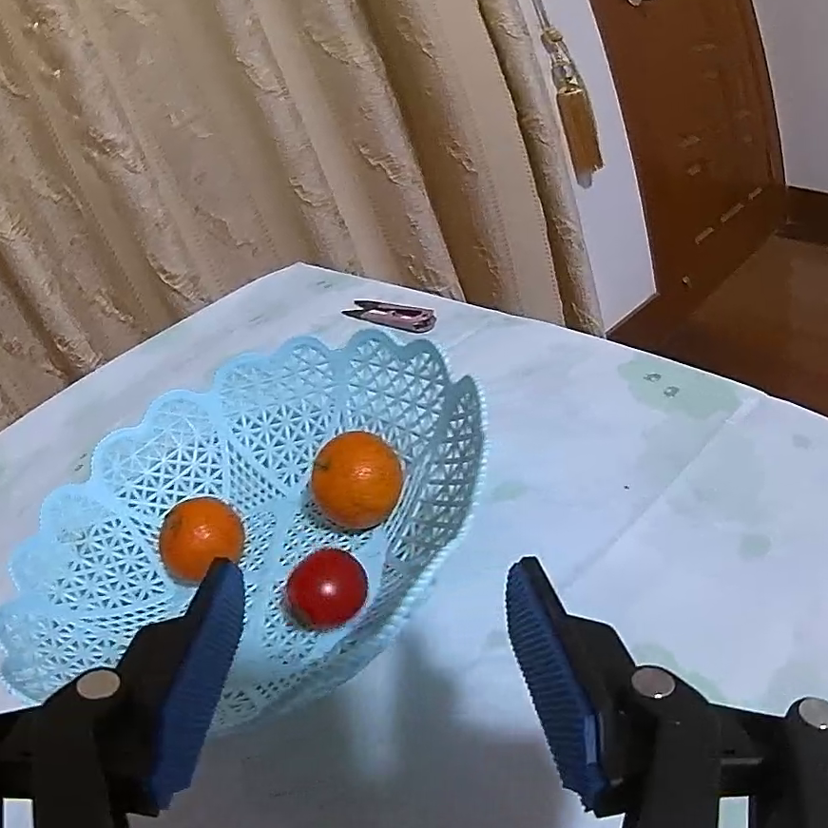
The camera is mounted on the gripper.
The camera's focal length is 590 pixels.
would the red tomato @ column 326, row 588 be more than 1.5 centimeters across yep
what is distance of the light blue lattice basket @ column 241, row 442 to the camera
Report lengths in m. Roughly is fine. 0.30
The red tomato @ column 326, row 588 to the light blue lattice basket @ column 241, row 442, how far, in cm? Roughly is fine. 13
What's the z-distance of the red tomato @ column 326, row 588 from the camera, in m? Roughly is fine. 0.19
